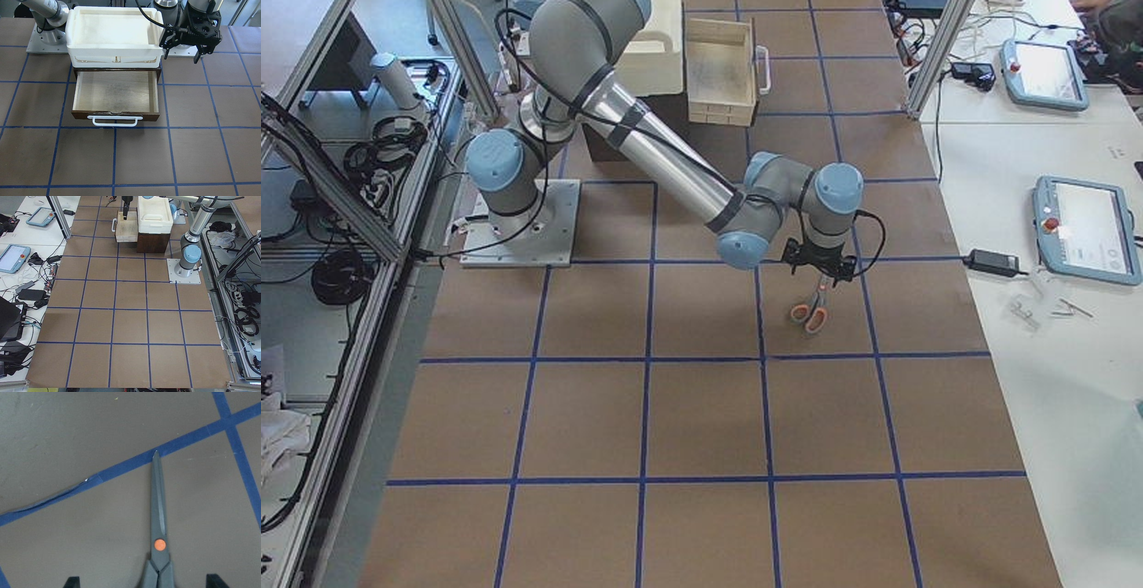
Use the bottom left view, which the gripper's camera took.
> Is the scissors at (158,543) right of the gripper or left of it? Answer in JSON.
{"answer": "right"}
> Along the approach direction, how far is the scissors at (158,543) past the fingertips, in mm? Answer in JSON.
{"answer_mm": 29}
